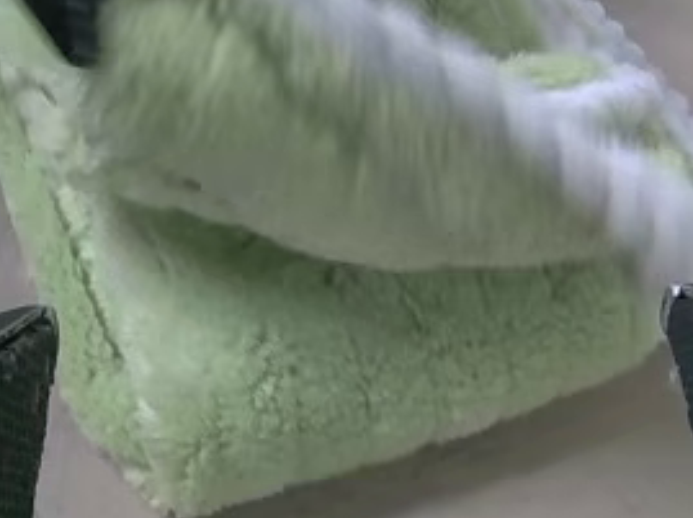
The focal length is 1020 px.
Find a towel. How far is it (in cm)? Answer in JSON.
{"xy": [264, 305], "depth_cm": 15.4}
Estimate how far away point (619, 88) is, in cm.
14.6
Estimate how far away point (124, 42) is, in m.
0.109
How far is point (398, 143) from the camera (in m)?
0.120
